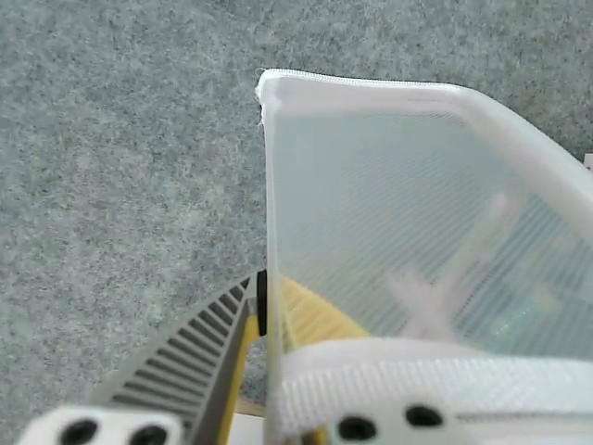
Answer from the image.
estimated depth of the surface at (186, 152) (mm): 200
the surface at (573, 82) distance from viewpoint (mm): 219
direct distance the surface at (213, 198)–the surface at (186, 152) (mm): 25
